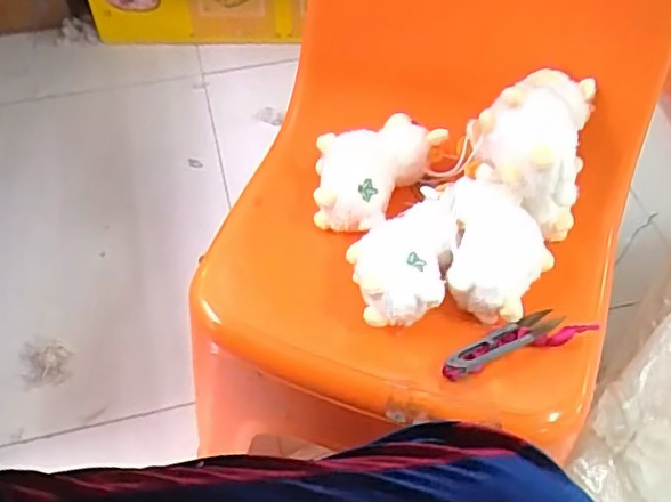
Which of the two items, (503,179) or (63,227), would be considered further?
(63,227)

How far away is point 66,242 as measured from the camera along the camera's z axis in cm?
96.4

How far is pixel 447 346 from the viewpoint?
0.51 metres

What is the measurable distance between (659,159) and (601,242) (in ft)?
1.85

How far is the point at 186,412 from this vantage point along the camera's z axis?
31.59 inches

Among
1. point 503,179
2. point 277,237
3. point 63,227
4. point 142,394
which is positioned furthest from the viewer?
point 63,227

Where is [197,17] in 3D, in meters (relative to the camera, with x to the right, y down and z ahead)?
(-0.234, -0.397, 1.149)

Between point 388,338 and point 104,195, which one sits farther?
point 104,195

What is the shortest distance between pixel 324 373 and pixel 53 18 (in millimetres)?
942

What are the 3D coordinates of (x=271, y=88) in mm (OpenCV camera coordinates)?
(-110, -276, 1146)

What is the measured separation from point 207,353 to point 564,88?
350mm

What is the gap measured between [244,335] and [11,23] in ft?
2.86

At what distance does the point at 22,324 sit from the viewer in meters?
0.87

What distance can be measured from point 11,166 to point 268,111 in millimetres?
404

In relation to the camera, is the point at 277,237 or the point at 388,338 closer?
the point at 388,338

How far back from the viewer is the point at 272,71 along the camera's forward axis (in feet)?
3.86

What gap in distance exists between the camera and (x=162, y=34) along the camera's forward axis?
1177 millimetres

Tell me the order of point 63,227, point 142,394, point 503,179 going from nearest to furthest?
point 503,179
point 142,394
point 63,227

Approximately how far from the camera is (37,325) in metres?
0.87

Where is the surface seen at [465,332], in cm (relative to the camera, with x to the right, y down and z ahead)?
(10.0, 6.3, 52.1)

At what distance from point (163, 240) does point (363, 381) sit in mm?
556

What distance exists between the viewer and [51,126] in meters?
1.09

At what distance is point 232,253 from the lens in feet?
1.93
